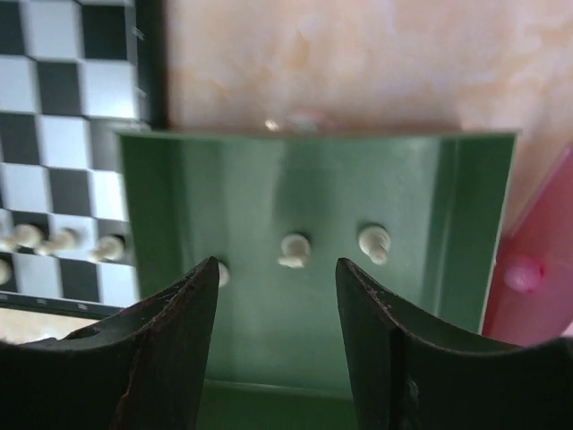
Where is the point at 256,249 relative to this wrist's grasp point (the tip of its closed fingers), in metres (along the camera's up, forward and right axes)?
(-0.001, 0.089, -0.017)

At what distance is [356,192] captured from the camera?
221mm

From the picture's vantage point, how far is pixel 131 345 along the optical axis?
2.43 inches

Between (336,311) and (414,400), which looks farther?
(336,311)

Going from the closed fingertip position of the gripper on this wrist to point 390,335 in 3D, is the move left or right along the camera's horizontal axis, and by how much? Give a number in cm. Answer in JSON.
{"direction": "right", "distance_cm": 2.6}

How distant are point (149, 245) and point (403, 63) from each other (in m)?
0.18

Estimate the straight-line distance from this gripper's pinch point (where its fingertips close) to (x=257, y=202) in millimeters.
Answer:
88

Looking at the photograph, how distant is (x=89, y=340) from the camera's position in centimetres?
6.5

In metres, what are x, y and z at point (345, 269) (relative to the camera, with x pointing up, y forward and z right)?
(-0.019, 0.128, 0.021)

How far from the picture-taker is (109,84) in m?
0.21

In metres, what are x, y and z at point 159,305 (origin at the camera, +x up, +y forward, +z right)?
(-0.023, 0.091, -0.033)

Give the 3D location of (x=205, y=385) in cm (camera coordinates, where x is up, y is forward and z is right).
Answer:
(-12.8, 26.7, -6.2)

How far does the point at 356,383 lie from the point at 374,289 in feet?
0.10

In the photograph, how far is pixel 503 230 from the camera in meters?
0.22

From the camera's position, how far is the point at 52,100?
0.21 metres

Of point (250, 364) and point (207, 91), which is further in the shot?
point (250, 364)

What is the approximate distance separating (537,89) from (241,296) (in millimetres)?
222

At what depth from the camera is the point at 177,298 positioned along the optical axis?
9.6 centimetres

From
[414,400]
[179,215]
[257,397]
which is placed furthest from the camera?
[257,397]

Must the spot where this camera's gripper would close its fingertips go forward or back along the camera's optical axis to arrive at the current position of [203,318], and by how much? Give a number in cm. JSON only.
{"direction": "back", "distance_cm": 3.4}

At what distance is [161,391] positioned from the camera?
0.250ft

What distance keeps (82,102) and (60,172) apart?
0.05 metres

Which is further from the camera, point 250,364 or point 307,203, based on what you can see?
point 250,364

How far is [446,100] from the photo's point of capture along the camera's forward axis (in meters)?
0.20

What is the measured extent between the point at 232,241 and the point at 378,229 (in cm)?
9.7

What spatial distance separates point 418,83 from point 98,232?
0.22m

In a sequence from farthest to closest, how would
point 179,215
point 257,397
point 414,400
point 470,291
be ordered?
point 257,397, point 179,215, point 470,291, point 414,400
